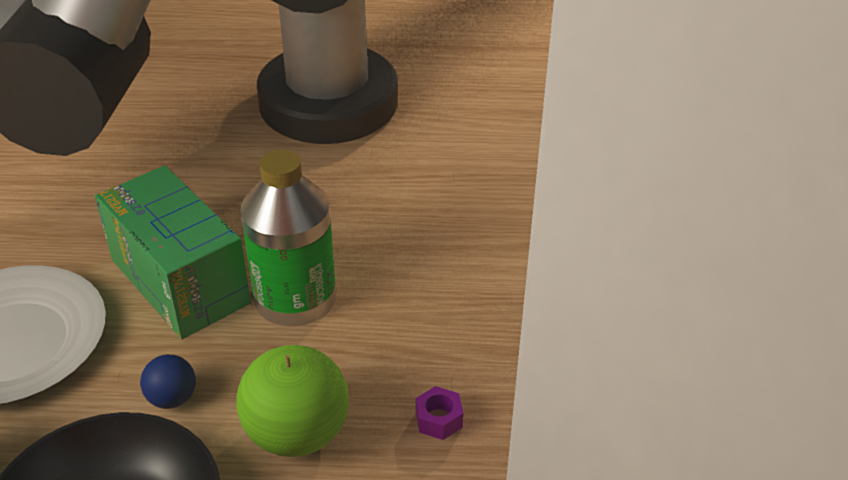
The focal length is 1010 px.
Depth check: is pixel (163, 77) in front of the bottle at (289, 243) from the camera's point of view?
no

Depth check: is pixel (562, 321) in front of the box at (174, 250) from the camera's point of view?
yes

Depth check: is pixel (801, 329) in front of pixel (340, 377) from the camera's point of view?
yes

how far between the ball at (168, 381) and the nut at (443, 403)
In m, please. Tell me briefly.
approx 0.199m

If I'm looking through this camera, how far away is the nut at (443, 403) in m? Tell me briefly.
About 0.744m.

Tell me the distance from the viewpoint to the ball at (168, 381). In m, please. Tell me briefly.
Roughly 0.723m.

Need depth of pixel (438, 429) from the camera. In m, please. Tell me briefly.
Depth: 0.722m.

